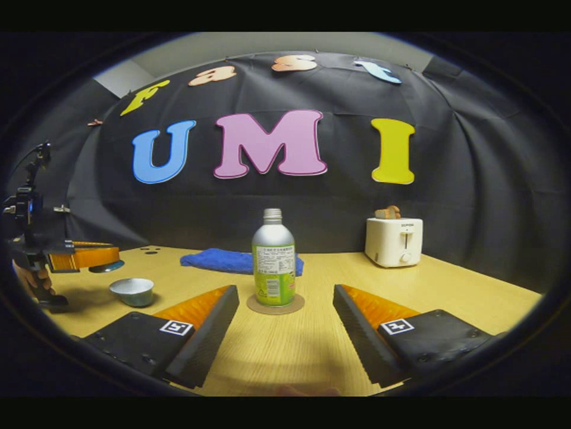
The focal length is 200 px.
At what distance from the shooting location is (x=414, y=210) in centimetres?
58.3

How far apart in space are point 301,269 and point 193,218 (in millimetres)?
448

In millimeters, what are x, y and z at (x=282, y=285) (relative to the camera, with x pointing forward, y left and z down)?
(275, 5, 124)

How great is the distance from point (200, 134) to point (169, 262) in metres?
0.520

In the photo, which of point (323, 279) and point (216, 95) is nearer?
point (323, 279)

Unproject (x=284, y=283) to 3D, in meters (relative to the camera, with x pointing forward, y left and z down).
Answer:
(0.276, 0.002, 0.121)

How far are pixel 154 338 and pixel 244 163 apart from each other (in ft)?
2.018

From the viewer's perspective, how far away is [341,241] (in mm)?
649

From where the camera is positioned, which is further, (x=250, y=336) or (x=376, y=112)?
(x=376, y=112)

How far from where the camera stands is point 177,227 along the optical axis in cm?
65.9

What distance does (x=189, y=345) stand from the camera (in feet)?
0.194

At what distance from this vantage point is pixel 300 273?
461mm

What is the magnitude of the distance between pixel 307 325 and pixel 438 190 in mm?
708

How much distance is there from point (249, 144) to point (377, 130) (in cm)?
44.8

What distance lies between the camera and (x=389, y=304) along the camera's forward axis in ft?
0.321

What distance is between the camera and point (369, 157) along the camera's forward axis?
22.59 inches

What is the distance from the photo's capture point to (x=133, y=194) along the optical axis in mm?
599

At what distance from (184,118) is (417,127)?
90.3cm

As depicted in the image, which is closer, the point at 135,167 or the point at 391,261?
the point at 391,261

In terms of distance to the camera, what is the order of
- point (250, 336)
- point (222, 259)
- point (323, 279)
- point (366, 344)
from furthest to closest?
1. point (222, 259)
2. point (323, 279)
3. point (250, 336)
4. point (366, 344)

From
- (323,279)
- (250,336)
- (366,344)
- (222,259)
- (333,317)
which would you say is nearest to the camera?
(366,344)

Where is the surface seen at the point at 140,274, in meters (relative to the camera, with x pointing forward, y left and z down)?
(0.389, 0.403, 0.184)

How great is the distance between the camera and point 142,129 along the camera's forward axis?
1.785ft
